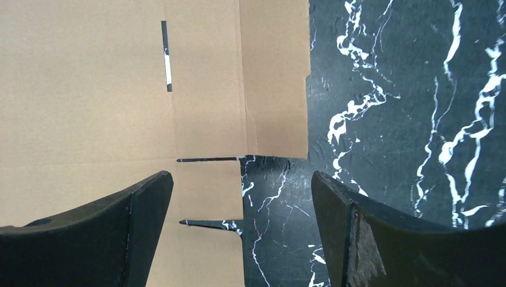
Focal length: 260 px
sideways offset of the box at (99, 130) from fingertips: left 12.9 cm
remaining end effector advance to the box at (99, 130): 7.8 cm
